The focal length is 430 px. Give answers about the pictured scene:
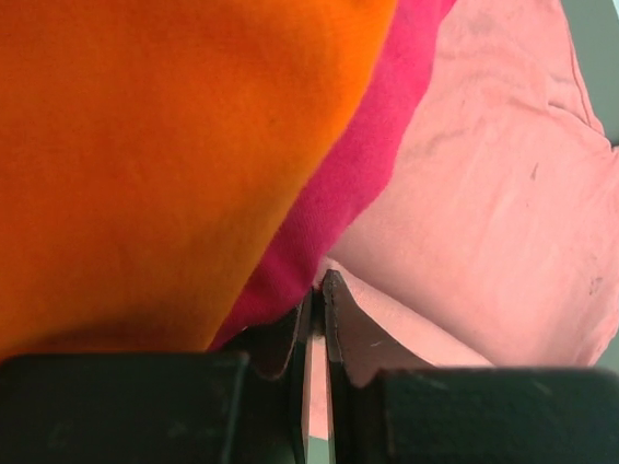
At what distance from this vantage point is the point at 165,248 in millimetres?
73

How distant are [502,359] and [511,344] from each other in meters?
0.017

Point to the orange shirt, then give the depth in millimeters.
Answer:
[146,127], 69 millimeters

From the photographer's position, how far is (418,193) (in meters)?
0.277

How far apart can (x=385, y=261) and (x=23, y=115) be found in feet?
0.762

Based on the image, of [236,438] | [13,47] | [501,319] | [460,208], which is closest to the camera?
[236,438]

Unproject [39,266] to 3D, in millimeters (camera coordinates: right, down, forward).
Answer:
(-40, 5, 64)

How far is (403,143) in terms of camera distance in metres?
0.258

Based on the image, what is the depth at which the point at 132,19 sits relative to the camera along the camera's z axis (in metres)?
0.067

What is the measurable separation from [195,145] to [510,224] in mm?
342

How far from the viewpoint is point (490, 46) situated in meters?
0.284

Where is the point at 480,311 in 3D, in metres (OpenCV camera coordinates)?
(0.146, 0.068, 0.362)

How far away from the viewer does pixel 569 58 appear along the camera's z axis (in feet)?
1.142

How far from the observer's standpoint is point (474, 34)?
0.272 meters

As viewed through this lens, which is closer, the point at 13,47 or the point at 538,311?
the point at 13,47

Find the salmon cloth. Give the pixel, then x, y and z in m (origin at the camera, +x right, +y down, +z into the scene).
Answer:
(485, 225), at (0.138, -0.005, 0.334)

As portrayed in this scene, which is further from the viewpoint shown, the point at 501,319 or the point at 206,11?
the point at 501,319

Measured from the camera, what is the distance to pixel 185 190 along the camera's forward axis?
7.2 cm

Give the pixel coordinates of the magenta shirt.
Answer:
[369,160]

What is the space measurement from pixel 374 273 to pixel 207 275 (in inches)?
7.95
